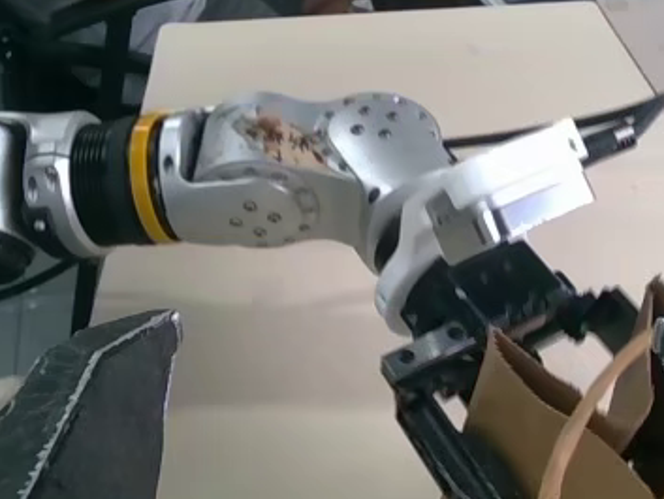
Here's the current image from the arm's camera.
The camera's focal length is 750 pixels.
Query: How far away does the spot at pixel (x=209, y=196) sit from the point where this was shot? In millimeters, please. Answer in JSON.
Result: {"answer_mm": 316}
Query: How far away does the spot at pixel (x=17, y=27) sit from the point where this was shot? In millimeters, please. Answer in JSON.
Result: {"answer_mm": 921}
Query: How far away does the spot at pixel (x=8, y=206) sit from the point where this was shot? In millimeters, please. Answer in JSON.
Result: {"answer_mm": 326}
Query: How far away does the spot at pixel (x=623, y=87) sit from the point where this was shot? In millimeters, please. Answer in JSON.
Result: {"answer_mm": 556}
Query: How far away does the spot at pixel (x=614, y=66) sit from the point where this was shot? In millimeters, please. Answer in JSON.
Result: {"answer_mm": 577}
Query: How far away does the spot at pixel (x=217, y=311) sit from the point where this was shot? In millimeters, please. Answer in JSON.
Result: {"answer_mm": 400}
